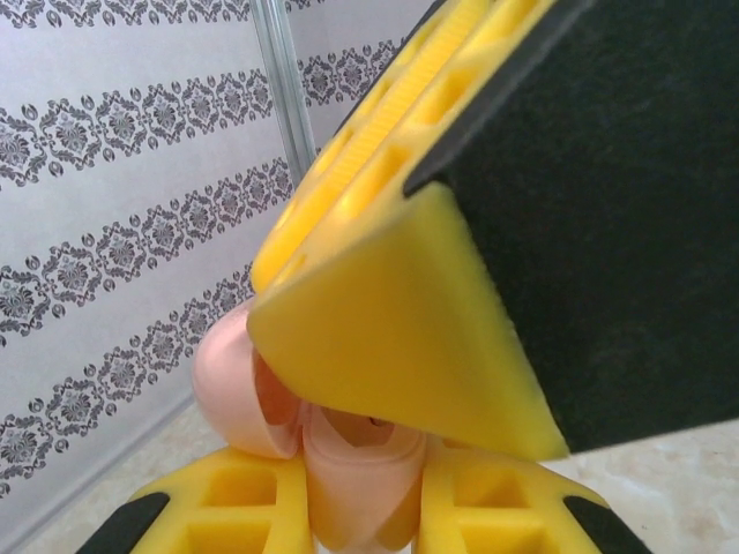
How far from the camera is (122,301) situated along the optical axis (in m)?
0.531

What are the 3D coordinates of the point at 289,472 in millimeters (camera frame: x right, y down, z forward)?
(-11, 29, 68)

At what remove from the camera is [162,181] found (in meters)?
0.564

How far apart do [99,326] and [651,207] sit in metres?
0.575

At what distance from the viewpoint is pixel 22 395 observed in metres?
0.448

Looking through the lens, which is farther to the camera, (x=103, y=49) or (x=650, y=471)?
(x=103, y=49)

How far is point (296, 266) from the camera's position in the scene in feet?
0.182

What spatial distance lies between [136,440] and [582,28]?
0.628 metres

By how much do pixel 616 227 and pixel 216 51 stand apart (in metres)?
0.694

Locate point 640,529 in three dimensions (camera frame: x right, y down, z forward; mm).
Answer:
(210, 187, 338)

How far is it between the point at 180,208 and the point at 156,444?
292 millimetres

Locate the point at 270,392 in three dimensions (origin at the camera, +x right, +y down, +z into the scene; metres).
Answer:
(-0.014, 0.017, 0.070)

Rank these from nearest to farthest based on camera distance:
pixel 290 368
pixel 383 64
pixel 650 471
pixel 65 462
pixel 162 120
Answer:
pixel 290 368 → pixel 650 471 → pixel 65 462 → pixel 162 120 → pixel 383 64

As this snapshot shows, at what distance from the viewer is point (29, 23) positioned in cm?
43.2

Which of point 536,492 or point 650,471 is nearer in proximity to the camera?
point 536,492

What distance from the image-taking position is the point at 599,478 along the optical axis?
0.382 metres

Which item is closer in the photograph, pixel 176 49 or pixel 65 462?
pixel 65 462

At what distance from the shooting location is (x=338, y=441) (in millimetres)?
70

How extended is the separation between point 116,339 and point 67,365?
5.7cm

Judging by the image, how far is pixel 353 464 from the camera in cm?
6.6

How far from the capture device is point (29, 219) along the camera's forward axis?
0.442 meters

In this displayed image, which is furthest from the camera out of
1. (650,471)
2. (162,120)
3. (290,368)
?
(162,120)

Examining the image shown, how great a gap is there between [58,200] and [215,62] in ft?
0.942
